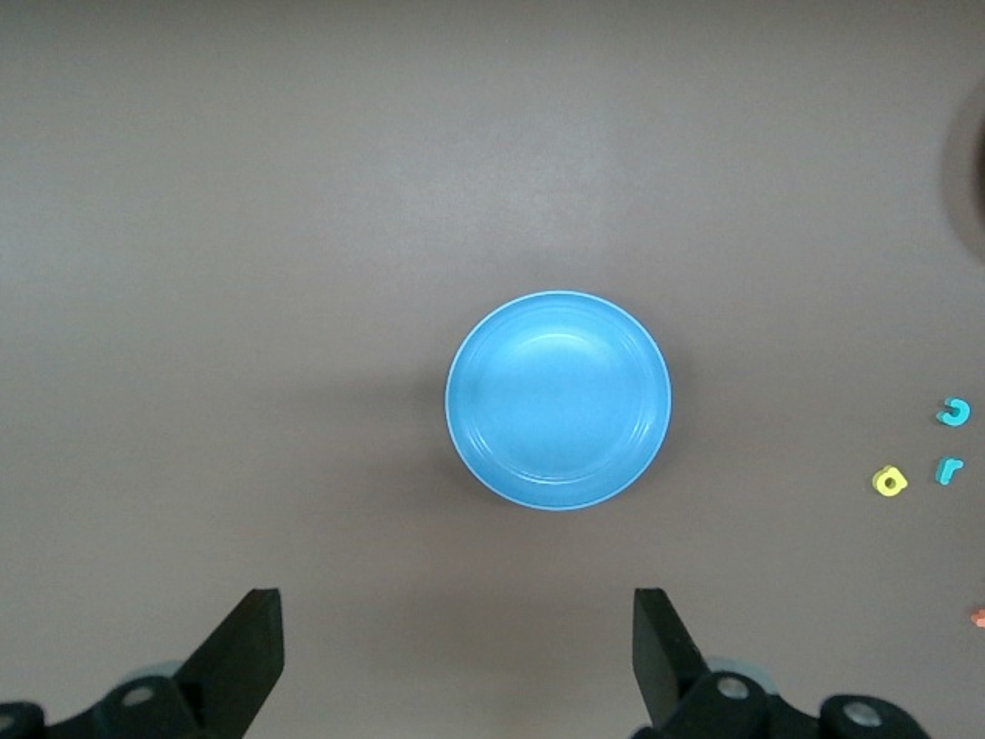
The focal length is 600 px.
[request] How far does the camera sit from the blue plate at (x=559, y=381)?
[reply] Approximately 54.1cm.
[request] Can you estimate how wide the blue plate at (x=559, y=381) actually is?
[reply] 19.7cm, roughly.
